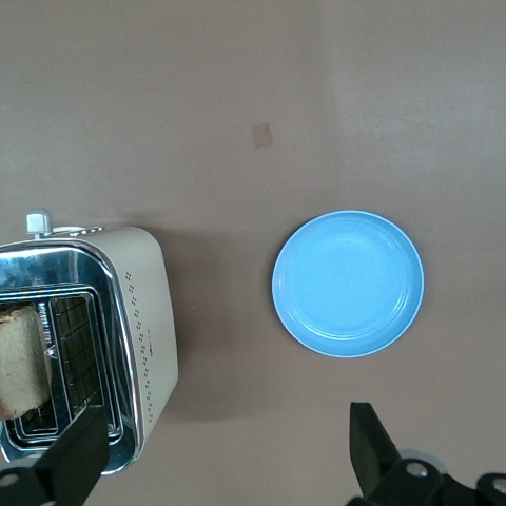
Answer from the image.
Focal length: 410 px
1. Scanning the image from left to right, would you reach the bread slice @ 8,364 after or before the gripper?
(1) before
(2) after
1
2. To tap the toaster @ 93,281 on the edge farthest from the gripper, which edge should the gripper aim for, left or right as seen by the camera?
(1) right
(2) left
2
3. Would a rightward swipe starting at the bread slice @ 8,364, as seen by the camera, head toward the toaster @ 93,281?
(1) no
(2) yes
2
